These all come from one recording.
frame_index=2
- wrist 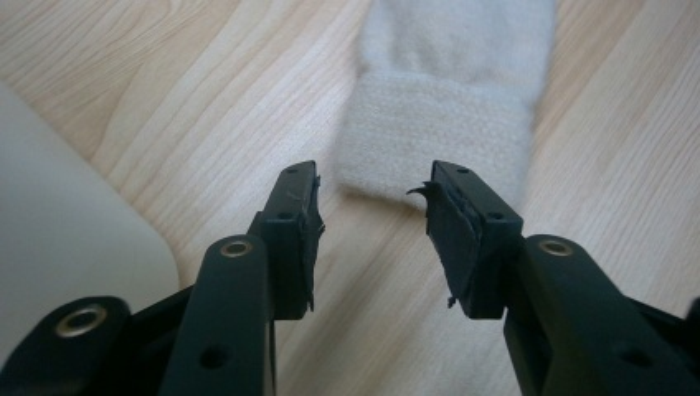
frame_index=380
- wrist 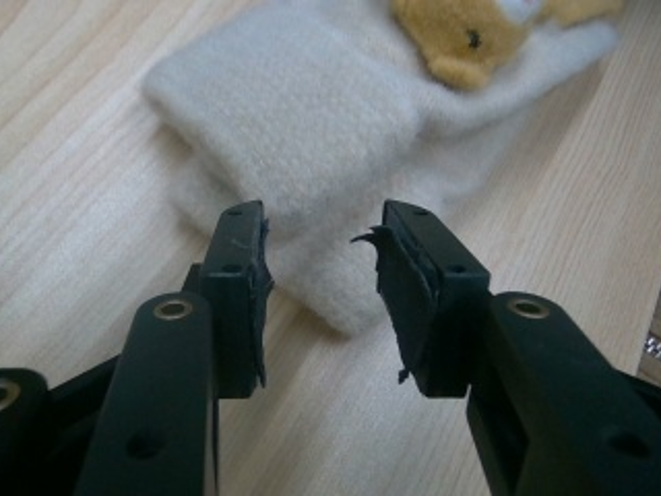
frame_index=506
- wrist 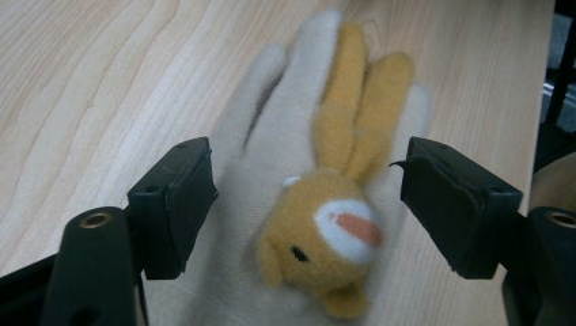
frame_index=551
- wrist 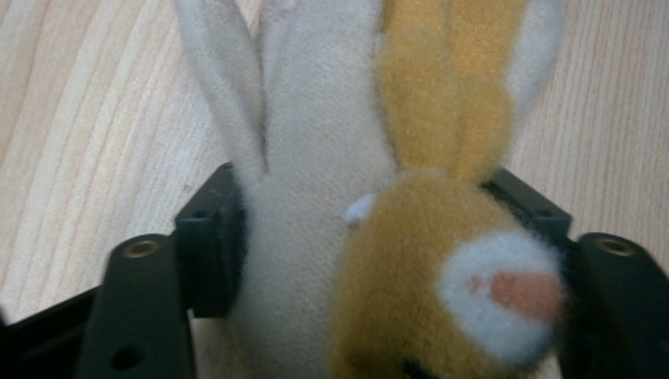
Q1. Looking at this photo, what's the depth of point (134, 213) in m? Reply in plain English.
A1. The distance from the camera to point (134, 213) is 0.11 meters.

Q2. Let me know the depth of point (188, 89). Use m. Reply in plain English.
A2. Point (188, 89) has a depth from the camera of 0.11 meters.

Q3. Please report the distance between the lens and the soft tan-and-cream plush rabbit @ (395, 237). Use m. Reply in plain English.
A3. The distance from the camera to the soft tan-and-cream plush rabbit @ (395, 237) is 0.07 meters.

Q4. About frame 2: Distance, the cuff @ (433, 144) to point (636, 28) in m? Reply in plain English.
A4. The cuff @ (433, 144) and point (636, 28) sit about 0.14 meters from each other.

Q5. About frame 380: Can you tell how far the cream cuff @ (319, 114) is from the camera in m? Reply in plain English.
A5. The estimated depth of the cream cuff @ (319, 114) from the camera is 0.14 meters.

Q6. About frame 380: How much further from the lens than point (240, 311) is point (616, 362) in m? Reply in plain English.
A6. The distance from the camera to point (616, 362) exceeds that to point (240, 311) by 0.08 meters.

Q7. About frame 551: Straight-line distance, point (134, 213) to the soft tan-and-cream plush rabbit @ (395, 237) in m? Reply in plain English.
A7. A string stretched from point (134, 213) to the soft tan-and-cream plush rabbit @ (395, 237) would measure 0.08 meters.

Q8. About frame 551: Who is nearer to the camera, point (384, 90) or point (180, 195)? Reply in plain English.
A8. Point (384, 90) and point (180, 195) differ in depth, and the closer of them is point (384, 90).

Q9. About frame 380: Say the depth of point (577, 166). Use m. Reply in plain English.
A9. The z-distance from the camera to point (577, 166) is 0.19 meters.

